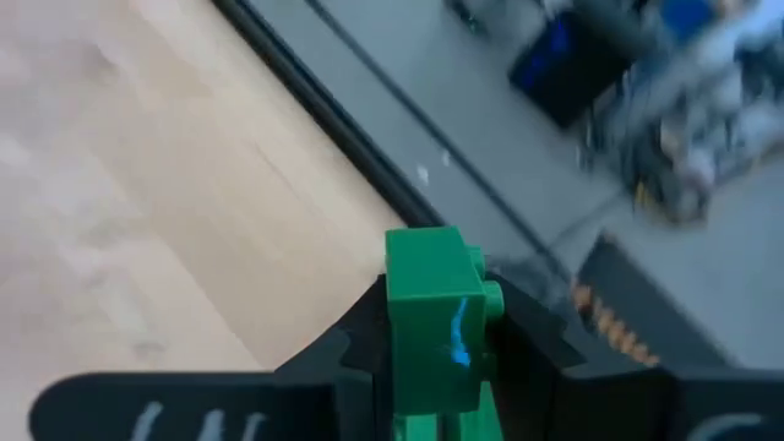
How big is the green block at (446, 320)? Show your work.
True size ≈ 4.1 cm
Opposite edges: (441, 228), (451, 412)
Apparent size = √((451 − 441)² + (412 − 228)²) = 184 px
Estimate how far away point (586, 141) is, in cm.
205.2
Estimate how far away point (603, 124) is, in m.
2.08
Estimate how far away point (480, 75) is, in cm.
206.9
